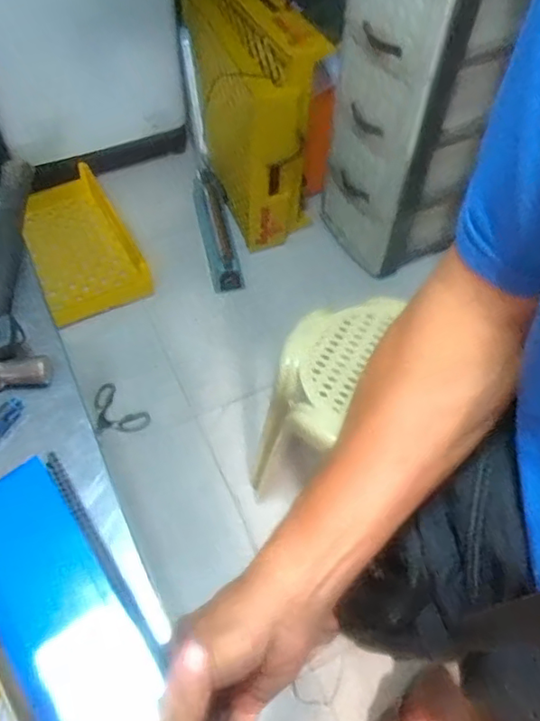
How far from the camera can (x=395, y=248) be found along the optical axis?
153.7cm

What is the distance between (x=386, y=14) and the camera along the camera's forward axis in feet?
3.87

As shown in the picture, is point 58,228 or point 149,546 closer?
point 149,546

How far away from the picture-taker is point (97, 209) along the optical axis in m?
1.74

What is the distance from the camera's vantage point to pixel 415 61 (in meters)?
1.18

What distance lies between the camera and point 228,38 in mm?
1458

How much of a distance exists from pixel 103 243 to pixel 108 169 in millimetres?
307

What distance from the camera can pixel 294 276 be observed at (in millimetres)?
1689

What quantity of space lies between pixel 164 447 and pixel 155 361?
0.24 m

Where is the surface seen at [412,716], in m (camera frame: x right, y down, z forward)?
(0.252, 0.630, 1.019)

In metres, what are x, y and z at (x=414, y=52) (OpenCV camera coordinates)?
(0.293, -0.625, 1.171)

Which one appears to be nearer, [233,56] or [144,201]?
[233,56]

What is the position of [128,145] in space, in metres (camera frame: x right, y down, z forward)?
(-0.413, -0.627, 1.684)

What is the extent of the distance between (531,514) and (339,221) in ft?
4.46

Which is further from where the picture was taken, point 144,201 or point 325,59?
point 144,201

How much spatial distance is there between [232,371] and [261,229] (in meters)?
0.43

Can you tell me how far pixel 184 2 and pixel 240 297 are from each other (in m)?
0.78

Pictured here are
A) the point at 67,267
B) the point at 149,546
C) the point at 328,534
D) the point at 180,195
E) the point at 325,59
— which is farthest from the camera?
the point at 180,195

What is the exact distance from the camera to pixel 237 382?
1.46m

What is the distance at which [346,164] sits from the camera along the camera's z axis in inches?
61.65

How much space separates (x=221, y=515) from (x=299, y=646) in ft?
3.04

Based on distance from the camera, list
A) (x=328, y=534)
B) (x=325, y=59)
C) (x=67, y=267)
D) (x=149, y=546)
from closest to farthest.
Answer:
(x=328, y=534) < (x=149, y=546) < (x=325, y=59) < (x=67, y=267)

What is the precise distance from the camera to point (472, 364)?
1.098 feet
